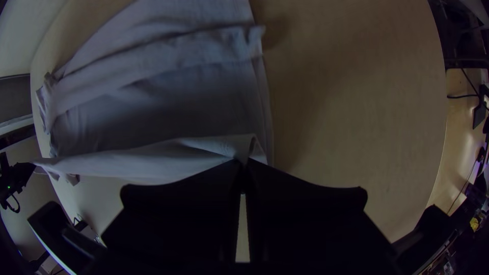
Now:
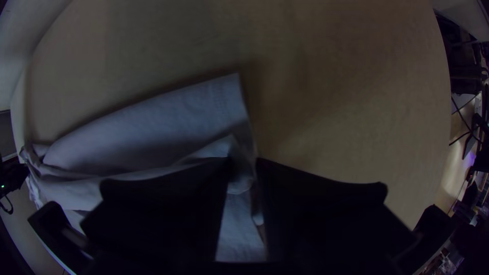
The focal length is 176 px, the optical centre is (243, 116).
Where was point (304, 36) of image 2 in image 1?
out of view
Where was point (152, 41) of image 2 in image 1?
out of view
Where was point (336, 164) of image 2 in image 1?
[315, 13]
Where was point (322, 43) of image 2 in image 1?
out of view
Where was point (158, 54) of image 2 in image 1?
out of view
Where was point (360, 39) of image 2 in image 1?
out of view
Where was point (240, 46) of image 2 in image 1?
out of view
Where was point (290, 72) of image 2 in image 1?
out of view
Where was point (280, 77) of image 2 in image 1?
out of view
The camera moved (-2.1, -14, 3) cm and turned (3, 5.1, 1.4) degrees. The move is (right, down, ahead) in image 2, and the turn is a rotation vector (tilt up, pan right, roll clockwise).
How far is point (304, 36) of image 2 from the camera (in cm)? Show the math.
Match in image 1: out of view, so can't triangulate
Depth by eye: about 11.6 cm
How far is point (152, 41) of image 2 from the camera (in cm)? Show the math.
Match in image 1: out of view, so can't triangulate
Depth by eye: about 12.0 cm
